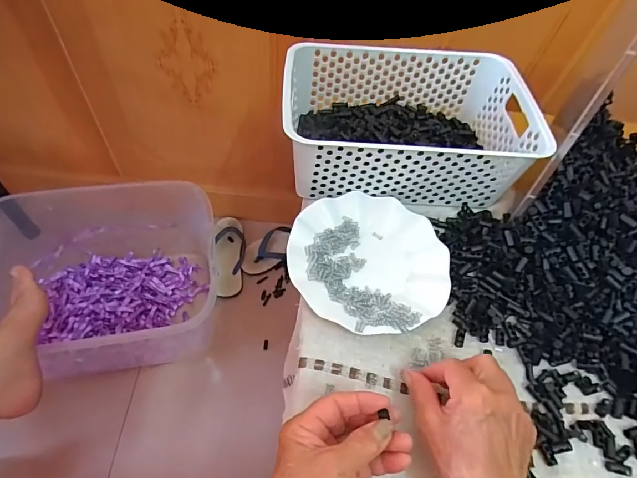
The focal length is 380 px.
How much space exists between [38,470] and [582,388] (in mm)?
902

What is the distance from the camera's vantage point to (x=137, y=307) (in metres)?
0.853

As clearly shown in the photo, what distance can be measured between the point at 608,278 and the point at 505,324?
0.117 meters

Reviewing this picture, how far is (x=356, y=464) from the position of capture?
279mm

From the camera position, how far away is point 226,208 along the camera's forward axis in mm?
1151

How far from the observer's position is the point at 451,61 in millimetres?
553

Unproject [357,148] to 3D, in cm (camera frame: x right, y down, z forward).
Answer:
(4.3, -10.1, 43.2)

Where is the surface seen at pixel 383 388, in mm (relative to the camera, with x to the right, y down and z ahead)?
(64, 149, 389)

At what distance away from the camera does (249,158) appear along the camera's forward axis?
92.5 centimetres

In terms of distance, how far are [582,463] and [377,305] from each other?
230 millimetres

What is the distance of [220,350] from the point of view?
87.0 cm

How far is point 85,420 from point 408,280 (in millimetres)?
742

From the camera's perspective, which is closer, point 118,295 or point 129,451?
point 129,451

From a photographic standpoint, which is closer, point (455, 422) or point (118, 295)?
point (455, 422)

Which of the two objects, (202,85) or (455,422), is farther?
(202,85)

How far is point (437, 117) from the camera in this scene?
0.598 meters

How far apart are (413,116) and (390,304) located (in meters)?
0.301

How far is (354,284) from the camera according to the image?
1.453ft

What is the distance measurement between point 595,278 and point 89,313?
34.94 inches

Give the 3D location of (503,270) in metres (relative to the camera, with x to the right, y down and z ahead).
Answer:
(0.208, 0.036, 0.451)

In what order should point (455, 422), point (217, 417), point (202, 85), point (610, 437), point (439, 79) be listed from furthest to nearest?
point (217, 417) > point (202, 85) > point (439, 79) > point (610, 437) > point (455, 422)

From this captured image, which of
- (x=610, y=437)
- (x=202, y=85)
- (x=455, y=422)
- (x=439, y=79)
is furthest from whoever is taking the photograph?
(x=202, y=85)

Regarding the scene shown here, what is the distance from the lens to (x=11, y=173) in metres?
0.928
